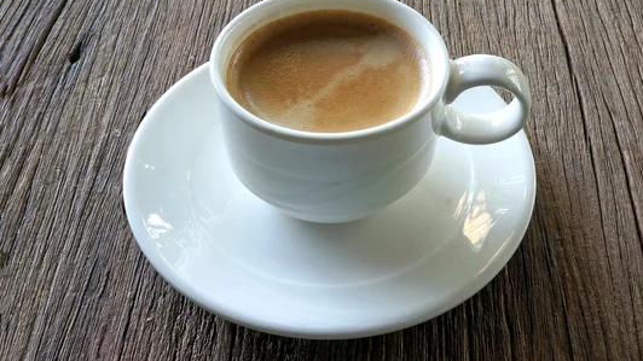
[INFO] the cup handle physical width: 29 millimeters
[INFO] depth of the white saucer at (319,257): 342 millimeters
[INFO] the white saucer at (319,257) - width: 135 millimeters
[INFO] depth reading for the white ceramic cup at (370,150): 317 millimeters
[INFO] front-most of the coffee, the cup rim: the cup rim
